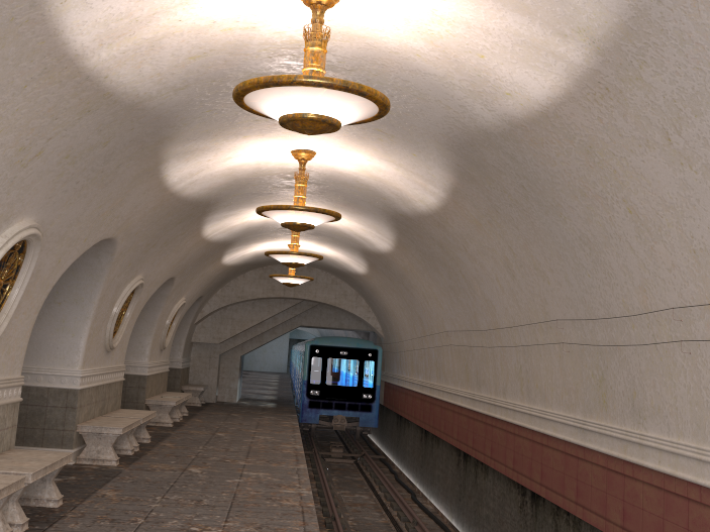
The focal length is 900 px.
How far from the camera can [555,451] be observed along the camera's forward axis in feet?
31.3

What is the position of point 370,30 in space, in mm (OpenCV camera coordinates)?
(109, -1690, 6365)

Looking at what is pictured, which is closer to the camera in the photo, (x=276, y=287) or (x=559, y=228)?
(x=559, y=228)

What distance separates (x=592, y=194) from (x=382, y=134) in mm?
2824

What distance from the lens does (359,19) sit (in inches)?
243

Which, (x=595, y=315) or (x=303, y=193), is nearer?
(x=595, y=315)

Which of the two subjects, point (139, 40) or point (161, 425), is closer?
point (139, 40)

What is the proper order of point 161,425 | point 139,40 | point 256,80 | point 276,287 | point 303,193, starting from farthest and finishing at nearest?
point 276,287 → point 161,425 → point 303,193 → point 139,40 → point 256,80

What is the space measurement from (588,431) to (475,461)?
544 cm

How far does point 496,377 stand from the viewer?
12239 mm

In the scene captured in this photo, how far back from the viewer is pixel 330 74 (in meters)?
7.48

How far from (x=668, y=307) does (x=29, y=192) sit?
16.5ft

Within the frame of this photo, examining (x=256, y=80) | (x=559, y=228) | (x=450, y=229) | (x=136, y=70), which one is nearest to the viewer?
(x=256, y=80)

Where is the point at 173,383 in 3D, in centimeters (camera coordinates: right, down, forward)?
(-480, 309, 2373)

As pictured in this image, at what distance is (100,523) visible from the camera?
825cm

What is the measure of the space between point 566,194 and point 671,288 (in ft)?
4.21

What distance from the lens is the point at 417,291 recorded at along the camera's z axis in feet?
53.8

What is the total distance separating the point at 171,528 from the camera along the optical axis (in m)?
8.26

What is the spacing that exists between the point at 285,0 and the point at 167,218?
6584 millimetres

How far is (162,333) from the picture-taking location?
19.0 m

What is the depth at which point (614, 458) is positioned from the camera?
310 inches

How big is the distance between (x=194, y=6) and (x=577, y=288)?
4412 millimetres

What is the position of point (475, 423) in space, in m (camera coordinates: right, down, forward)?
(1.79, 2.34, 13.50)
